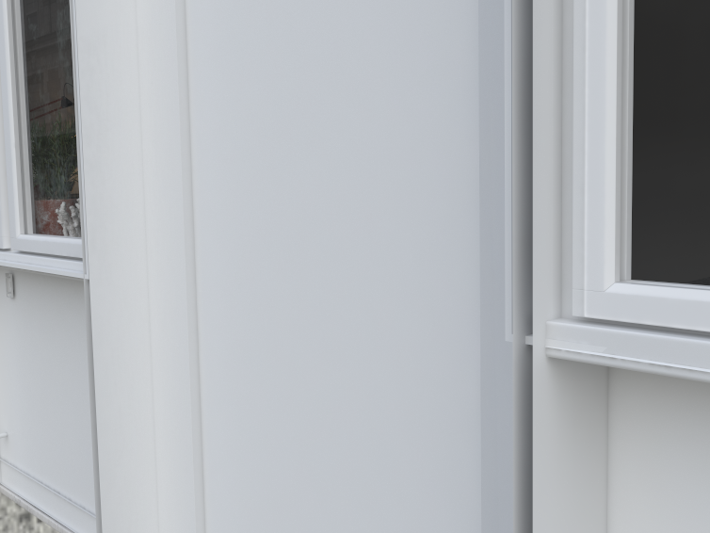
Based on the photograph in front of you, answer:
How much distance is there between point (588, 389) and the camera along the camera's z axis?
1102 millimetres

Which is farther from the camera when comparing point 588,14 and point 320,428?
point 320,428

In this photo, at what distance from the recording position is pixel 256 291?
5.50ft

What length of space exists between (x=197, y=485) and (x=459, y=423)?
788 millimetres

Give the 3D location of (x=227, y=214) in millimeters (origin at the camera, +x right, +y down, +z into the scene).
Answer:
(-266, -109, 1726)

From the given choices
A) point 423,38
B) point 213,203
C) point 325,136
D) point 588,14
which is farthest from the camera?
point 213,203

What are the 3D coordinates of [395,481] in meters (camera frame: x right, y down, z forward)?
(0.07, 0.37, 1.44)

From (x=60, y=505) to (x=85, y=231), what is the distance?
3.44 ft

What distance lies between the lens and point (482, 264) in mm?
1232

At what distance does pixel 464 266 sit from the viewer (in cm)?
129

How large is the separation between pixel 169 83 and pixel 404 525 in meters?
1.03

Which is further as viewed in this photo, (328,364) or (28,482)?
(28,482)

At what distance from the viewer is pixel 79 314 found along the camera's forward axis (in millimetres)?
2260

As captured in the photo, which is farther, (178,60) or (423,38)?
(178,60)

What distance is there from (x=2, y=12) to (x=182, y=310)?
0.97 m

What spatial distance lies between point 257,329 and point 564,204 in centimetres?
82

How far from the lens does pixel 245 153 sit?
5.46ft

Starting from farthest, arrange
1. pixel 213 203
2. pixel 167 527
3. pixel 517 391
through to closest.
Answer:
1. pixel 167 527
2. pixel 213 203
3. pixel 517 391

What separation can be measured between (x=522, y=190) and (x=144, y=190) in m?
1.12

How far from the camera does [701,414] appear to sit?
1.05 meters

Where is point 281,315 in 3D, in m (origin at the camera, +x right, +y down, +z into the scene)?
(-0.14, 0.10, 1.63)

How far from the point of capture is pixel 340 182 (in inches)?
58.1

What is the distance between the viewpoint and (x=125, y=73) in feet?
6.09
